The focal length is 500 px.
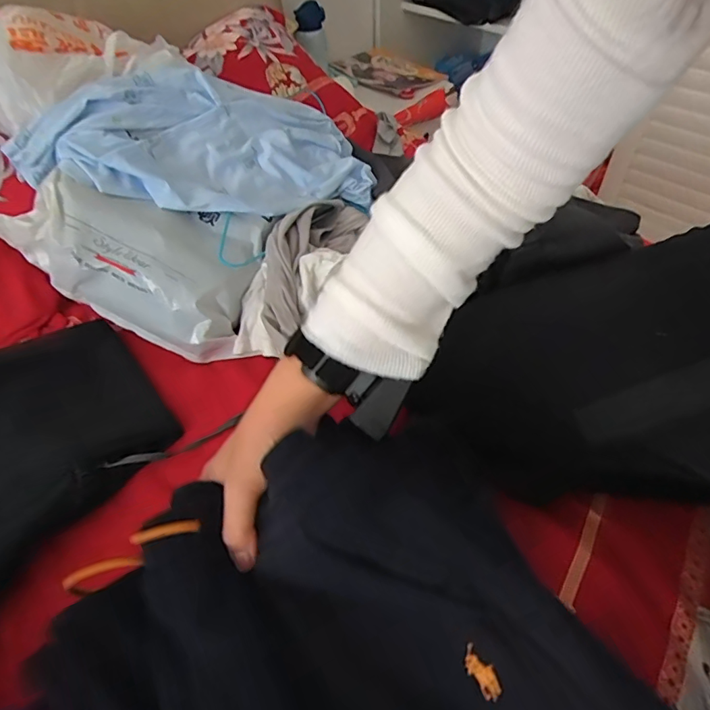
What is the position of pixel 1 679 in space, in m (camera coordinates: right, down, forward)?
(-0.276, 0.253, 0.414)

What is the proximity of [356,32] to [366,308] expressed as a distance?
4.297ft

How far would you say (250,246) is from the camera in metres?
0.589

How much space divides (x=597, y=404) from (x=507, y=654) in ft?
0.668

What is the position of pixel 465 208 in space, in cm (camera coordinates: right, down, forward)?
(7.4, -9.8, 33.1)

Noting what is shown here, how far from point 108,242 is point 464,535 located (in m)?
0.451

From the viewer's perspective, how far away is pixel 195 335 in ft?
1.837

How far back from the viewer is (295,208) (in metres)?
0.634

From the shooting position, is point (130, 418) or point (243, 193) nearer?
point (130, 418)

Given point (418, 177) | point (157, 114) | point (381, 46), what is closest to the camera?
point (418, 177)

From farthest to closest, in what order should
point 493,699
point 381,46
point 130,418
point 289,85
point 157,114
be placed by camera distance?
point 381,46
point 289,85
point 157,114
point 130,418
point 493,699

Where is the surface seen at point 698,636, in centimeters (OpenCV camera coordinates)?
(29.1, 23.7, 43.3)

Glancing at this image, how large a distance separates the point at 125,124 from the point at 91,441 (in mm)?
358

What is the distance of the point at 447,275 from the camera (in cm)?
34.7

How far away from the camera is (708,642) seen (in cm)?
43.1

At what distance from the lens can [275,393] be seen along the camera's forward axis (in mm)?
374

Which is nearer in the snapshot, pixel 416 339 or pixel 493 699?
pixel 493 699

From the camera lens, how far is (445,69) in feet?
5.369

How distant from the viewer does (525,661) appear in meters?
0.299

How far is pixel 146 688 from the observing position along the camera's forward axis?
0.985ft

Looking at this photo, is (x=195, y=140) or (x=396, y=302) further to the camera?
(x=195, y=140)

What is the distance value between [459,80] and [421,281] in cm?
163.1

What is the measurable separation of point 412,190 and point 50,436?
0.415 m
